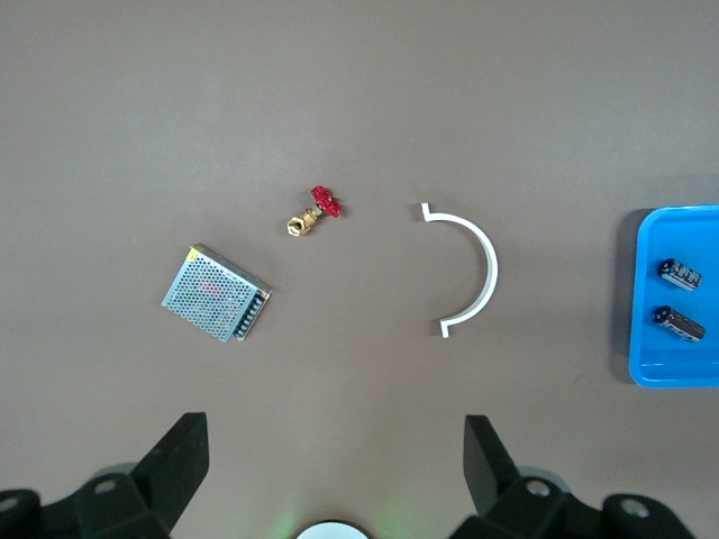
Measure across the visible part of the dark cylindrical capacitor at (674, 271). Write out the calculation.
Actual size ≈ 5.8 cm
Opposite edges: (661, 264), (698, 285)
Size in pixels = √((698 − 661)² + (285 − 264)²) = 43 px
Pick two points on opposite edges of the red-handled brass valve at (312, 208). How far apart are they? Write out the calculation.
Actual size ≈ 6.9 cm
Opposite edges: (290, 220), (334, 197)
Size in pixels = √((334 − 290)² + (220 − 197)²) = 50 px
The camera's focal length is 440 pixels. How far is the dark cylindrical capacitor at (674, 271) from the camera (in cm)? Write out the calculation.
Distance = focal length × actual size ÷ size in pixels = 440 × 5.8 ÷ 43 = 59.3 cm
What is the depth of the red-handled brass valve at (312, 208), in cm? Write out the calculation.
Distance = focal length × actual size ÷ size in pixels = 440 × 6.9 ÷ 50 = 60.7 cm
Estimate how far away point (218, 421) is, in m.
0.70
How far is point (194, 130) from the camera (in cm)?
62.1
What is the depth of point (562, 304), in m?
0.65
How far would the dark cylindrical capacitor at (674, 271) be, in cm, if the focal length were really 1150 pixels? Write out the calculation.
Distance = focal length × actual size ÷ size in pixels = 1150 × 5.8 ÷ 43 = 155.1 cm
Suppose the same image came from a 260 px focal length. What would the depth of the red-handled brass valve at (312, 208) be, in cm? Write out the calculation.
Distance = focal length × actual size ÷ size in pixels = 260 × 6.9 ÷ 50 = 35.9 cm
